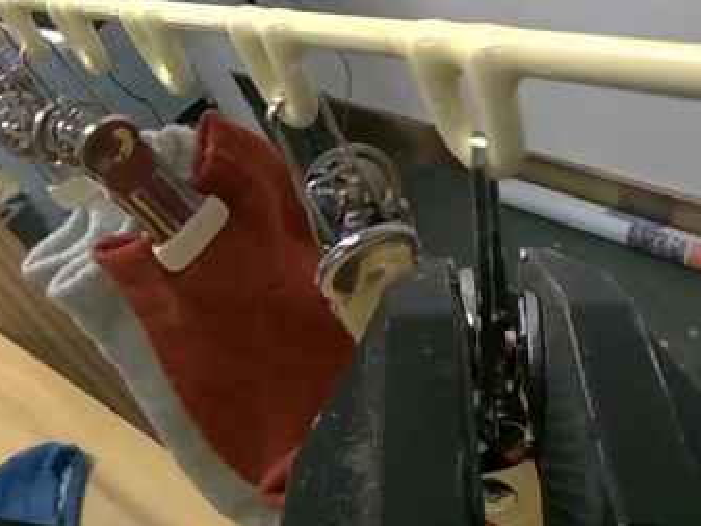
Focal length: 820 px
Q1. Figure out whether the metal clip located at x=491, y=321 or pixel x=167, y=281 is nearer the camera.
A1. metal clip located at x=491, y=321

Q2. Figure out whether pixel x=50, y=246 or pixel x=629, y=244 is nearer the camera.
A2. pixel x=50, y=246

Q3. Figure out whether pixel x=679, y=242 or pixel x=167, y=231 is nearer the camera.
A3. pixel x=167, y=231

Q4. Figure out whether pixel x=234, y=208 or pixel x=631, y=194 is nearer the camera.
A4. pixel x=234, y=208

